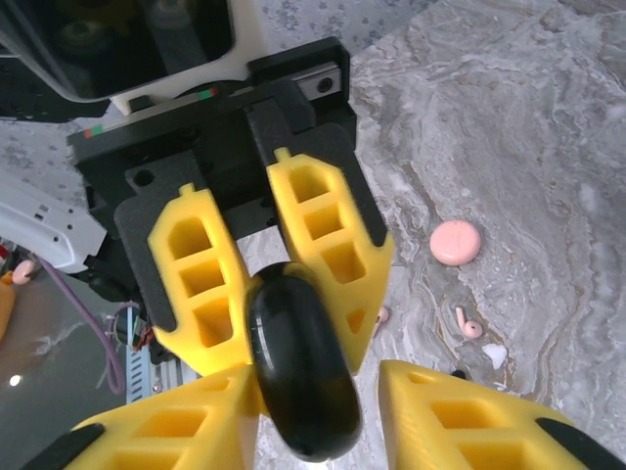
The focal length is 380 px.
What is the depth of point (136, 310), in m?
0.573
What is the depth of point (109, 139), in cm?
10.8
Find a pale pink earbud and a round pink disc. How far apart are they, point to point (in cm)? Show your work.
Pale pink earbud: pixel (470, 328), depth ≈ 34.5 cm
Round pink disc: pixel (455, 240), depth ≈ 38.4 cm
Gap in the image plane ≈ 7.9 cm
Depth gap = 38.4 - 34.5 = 3.9 cm
Distance = sqrt(gap in the image plane^2 + depth gap^2) = sqrt(7.9^2 + 3.9^2) = 8.8 cm
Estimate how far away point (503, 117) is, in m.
0.459
